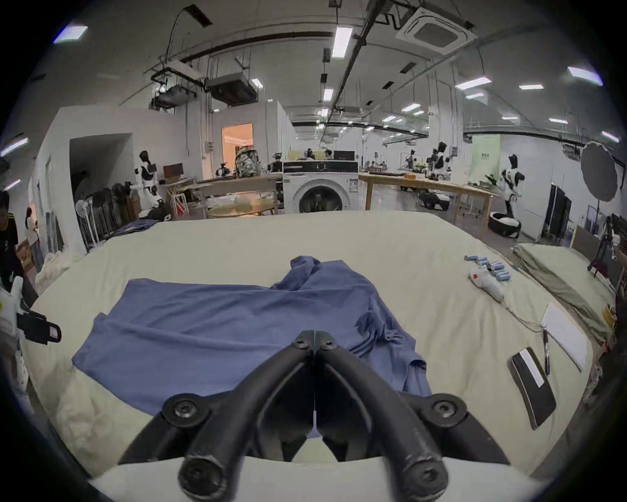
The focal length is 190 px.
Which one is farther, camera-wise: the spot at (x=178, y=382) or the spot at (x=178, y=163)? The spot at (x=178, y=163)
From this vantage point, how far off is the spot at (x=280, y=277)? Around 0.44 meters
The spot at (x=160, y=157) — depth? Around 3.65 meters
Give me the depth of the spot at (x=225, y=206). Around 1.85 meters
